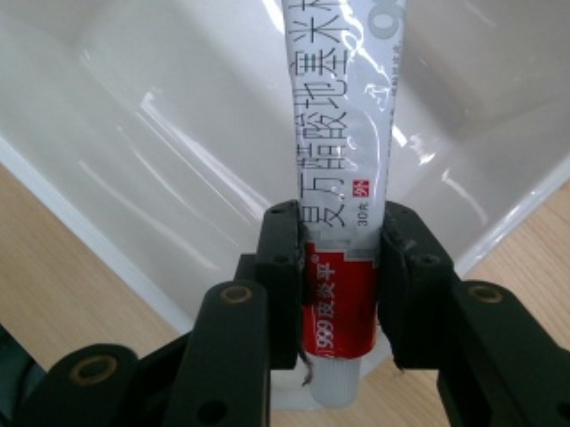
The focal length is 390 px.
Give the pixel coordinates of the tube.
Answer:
(341, 214)

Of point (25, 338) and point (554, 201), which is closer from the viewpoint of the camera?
point (554, 201)

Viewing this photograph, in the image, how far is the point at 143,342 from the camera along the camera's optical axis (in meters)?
0.274

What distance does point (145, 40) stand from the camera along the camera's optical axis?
249mm

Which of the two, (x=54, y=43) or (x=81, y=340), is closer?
(x=54, y=43)

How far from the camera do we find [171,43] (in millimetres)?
247

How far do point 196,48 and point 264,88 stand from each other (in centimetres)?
4.9

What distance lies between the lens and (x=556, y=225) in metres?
0.236

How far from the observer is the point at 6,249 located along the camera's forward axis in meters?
0.278

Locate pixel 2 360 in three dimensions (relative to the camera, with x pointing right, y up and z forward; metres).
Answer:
(-0.291, -0.152, 0.415)

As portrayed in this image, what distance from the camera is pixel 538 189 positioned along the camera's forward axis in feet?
0.380

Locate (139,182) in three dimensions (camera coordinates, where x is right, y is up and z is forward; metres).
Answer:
(-0.079, 0.017, 0.216)

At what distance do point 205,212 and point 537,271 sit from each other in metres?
0.218

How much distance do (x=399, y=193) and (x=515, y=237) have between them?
0.080 metres

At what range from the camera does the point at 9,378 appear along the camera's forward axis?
410 mm

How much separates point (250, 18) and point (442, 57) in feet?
0.393

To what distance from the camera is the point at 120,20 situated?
0.818 feet

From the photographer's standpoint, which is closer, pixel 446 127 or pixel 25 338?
pixel 446 127
